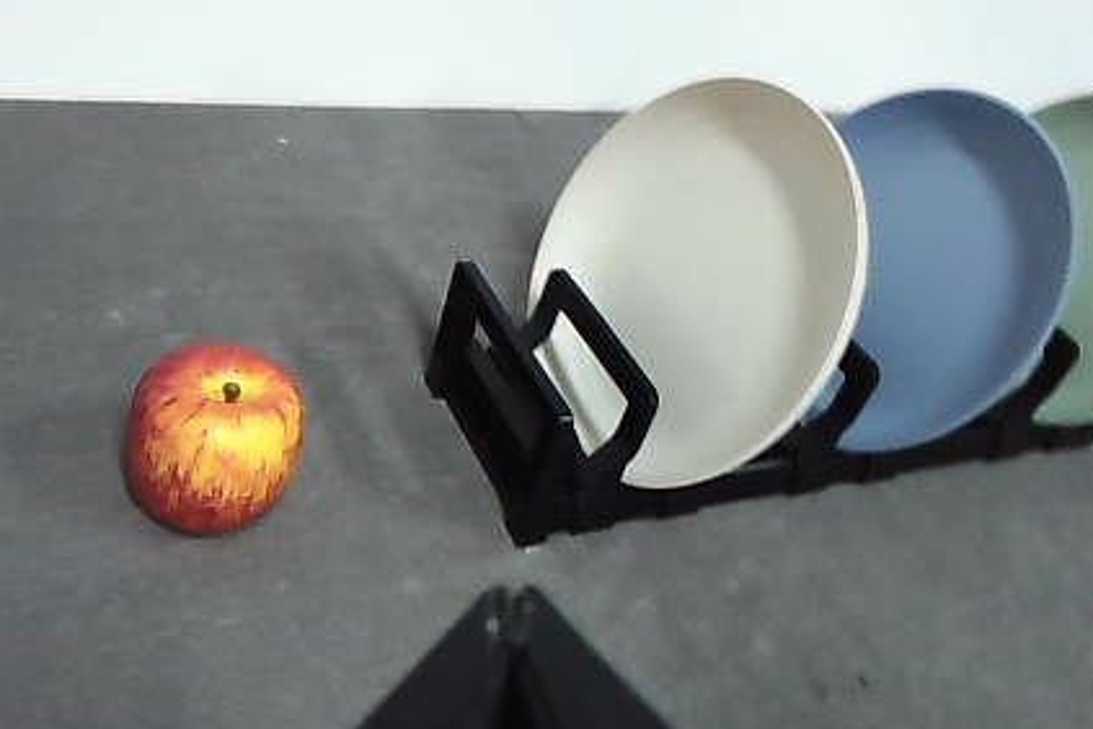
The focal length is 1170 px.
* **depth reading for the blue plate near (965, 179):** 62.4 centimetres
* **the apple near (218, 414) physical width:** 6.8 centimetres
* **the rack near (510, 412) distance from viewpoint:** 54.6 centimetres
